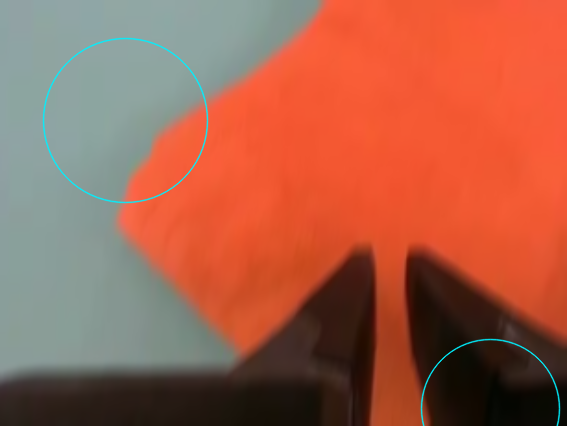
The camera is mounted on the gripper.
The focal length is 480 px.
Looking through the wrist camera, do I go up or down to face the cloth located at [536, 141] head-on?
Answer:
up
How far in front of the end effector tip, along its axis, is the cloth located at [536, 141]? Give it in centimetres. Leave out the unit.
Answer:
4.9
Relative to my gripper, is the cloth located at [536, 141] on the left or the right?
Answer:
right
